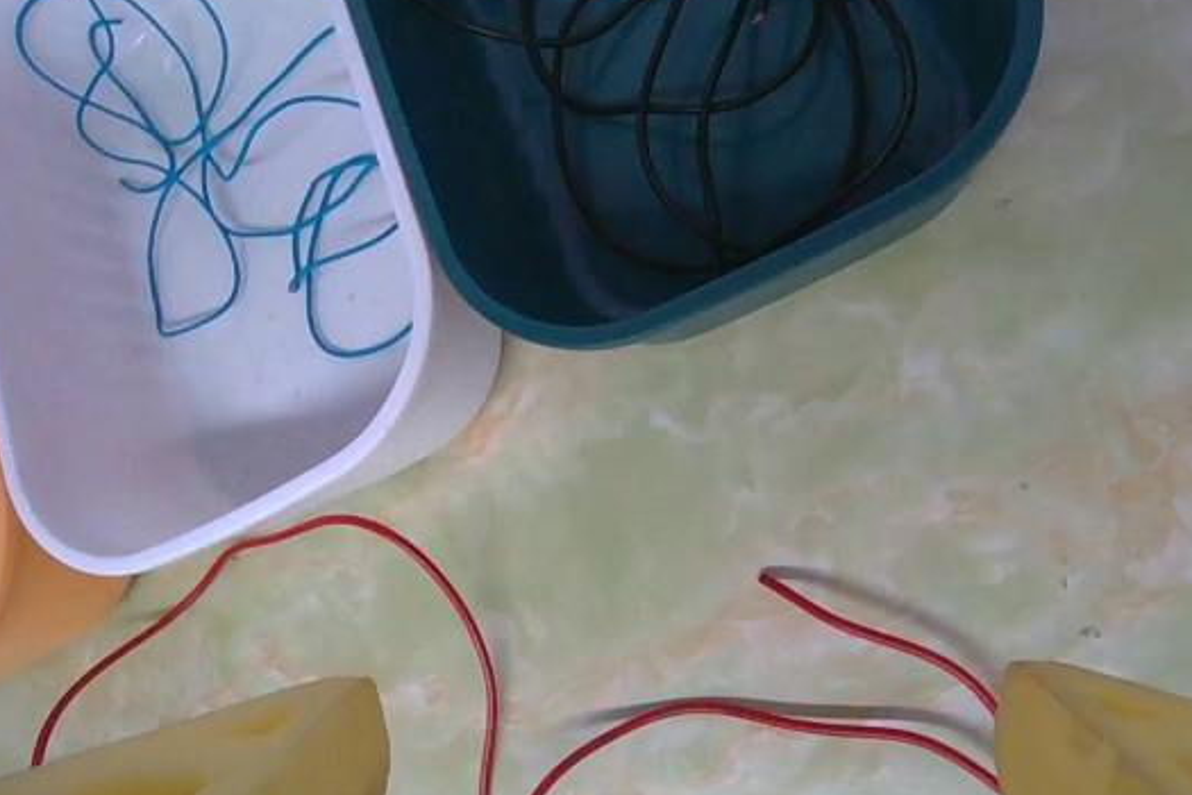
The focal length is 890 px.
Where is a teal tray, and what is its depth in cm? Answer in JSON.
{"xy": [691, 310], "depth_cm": 21.4}
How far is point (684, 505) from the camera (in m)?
0.275
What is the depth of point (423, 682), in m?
0.294
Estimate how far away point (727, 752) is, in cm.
26.1
